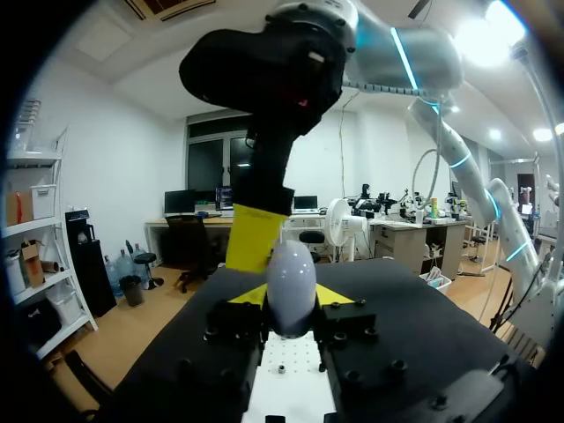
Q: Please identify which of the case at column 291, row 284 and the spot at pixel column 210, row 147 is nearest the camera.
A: The case at column 291, row 284.
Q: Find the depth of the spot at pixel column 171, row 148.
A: 2.69 m.
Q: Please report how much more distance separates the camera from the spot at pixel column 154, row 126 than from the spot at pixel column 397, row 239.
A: 0.79 m.
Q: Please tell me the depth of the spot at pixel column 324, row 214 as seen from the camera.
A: 2.31 m.
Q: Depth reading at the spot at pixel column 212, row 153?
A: 2.90 m.
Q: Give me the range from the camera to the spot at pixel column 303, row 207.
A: 2.64 m.
